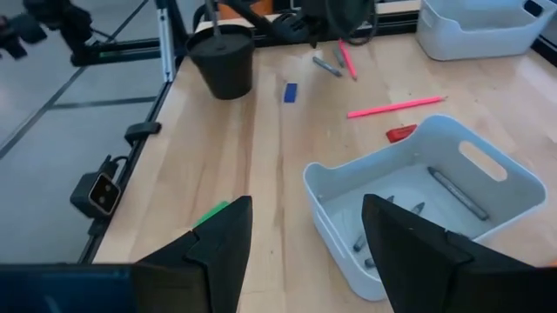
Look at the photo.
Query: Exercise: find the lateral displacement from the fingertips to the long pink pencil at (401,105). Use cm. No need to be exact. Count right as positive.
Result: 19
Query: how far is the hand from the blue eraser at the finger tips
Use cm. No need to be exact.
Result: 44
Query: How far does the TCP still need to travel forward to reach the level of the long pink pencil at (401,105), in cm? No need to be exact.
Result: 37
